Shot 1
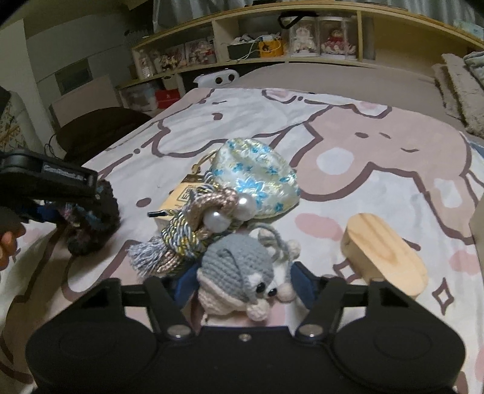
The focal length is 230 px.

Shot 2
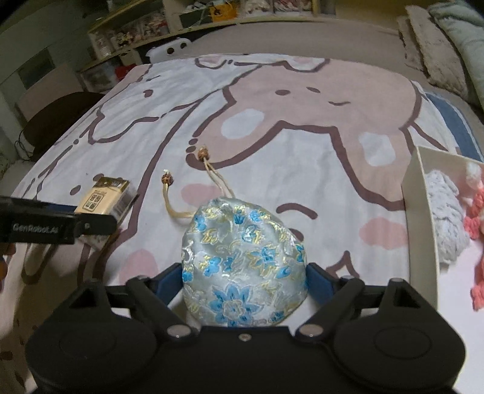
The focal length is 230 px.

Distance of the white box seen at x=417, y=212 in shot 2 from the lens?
~5.5 in
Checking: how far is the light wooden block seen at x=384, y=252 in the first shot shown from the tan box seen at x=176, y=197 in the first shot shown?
~7.8 in
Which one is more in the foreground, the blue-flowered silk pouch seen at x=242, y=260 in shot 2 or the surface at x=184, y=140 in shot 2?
the blue-flowered silk pouch seen at x=242, y=260 in shot 2
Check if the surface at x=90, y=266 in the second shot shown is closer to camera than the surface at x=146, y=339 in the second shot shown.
no
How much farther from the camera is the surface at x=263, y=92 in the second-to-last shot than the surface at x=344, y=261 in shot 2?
12.8 in
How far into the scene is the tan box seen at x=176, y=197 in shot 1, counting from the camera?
~8.7 in
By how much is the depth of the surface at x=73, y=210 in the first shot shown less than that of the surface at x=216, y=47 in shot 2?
13.8 in
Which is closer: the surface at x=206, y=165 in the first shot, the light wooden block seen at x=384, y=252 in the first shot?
the light wooden block seen at x=384, y=252 in the first shot
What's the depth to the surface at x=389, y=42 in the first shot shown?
~28.7 in
